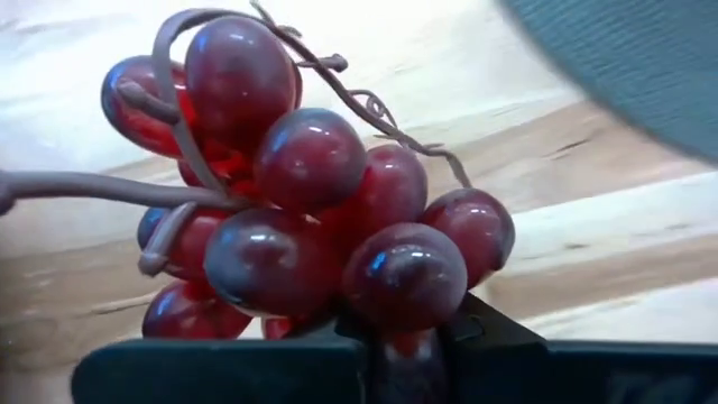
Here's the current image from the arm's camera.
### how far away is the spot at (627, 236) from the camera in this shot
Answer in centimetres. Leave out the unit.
14.8

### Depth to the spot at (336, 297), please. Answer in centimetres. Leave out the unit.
7.7

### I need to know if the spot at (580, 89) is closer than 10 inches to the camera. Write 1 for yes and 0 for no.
1

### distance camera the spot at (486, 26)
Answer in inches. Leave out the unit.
5.8

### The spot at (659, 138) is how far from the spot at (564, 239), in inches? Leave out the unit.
2.2

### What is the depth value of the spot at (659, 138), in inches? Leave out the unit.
5.8

